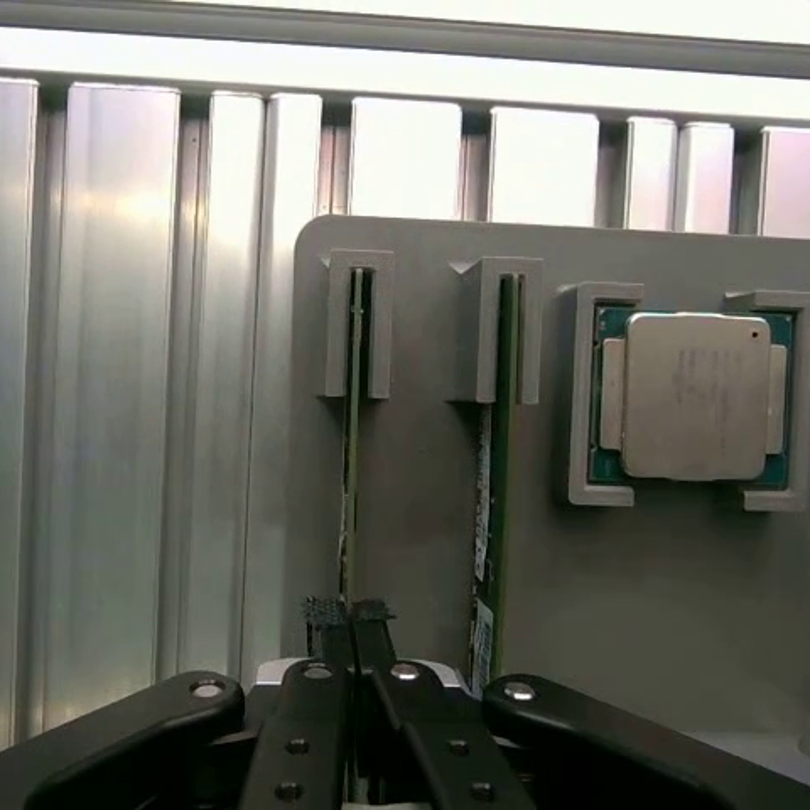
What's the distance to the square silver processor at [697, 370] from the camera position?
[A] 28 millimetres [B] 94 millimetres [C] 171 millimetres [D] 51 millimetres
[C]
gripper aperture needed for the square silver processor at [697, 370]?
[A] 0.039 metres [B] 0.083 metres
[A]
